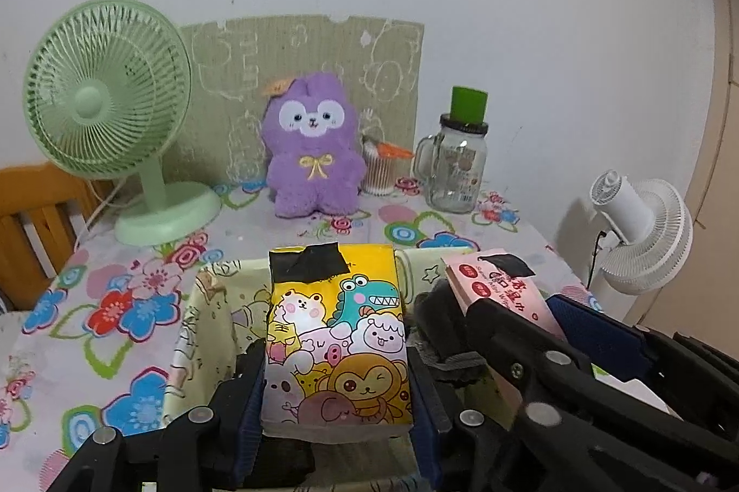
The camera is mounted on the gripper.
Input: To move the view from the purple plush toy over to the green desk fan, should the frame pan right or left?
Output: left
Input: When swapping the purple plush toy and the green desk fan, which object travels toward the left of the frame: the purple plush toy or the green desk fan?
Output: the purple plush toy
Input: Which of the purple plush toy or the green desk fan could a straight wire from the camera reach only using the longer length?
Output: the purple plush toy
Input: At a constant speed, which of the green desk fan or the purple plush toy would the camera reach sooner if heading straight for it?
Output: the green desk fan
